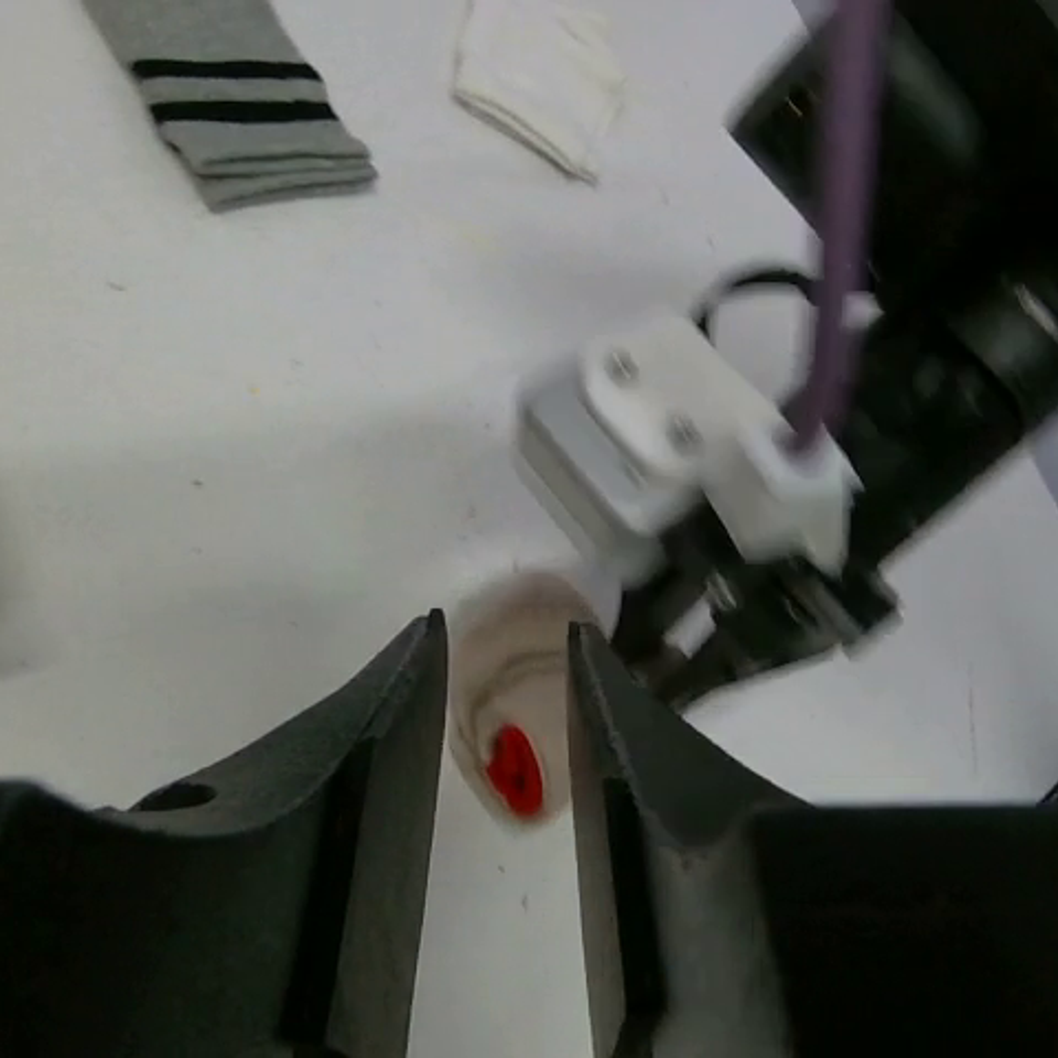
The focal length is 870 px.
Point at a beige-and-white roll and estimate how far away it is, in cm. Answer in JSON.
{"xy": [510, 644], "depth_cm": 33.2}
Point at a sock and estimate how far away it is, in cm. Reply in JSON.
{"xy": [230, 93], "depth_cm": 33.4}
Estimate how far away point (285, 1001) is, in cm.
6.5
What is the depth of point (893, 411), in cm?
22.6
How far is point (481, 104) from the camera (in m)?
0.43
